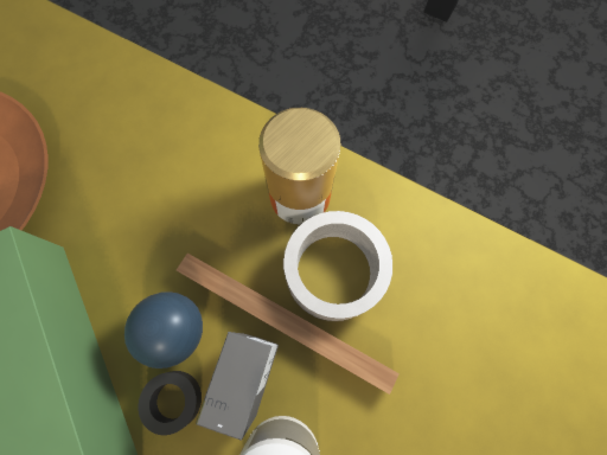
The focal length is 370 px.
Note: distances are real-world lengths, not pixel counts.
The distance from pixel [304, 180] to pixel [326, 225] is 7.8 centimeters.
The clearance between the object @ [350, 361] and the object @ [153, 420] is 7.7 centimeters.
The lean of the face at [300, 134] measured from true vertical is 90 deg.
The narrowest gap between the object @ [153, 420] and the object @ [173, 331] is 0.7 centimeters.
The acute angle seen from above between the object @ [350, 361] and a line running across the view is 29 deg.
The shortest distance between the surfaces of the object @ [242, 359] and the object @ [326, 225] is 4.2 centimeters.
